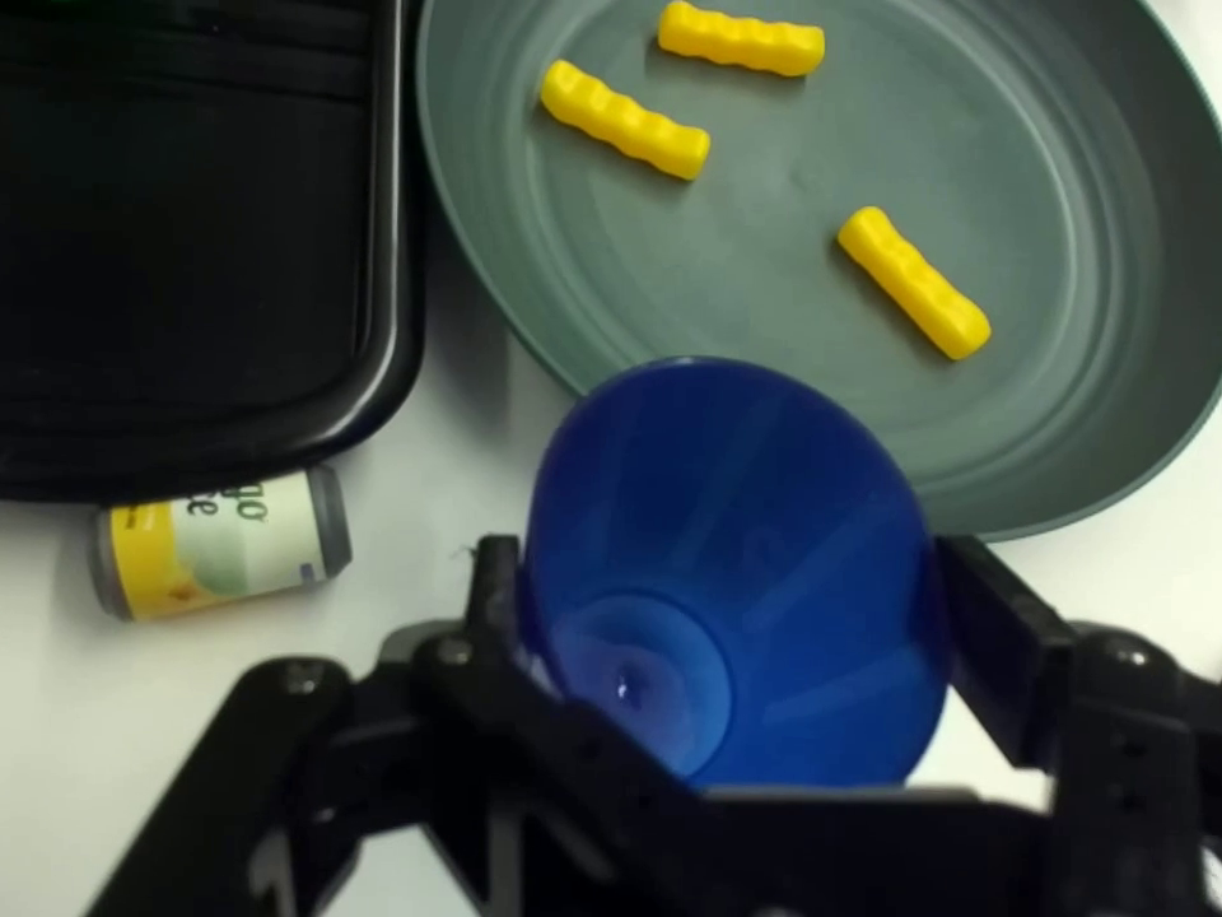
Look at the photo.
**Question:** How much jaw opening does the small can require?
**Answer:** The span of the small can from edge to edge is 2.5 cm.

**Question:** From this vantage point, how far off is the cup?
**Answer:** The estimated depth of the cup from the camera is 18.4 cm.

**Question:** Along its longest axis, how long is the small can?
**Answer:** The physical length of the small can comes to roughly 5.3 cm.

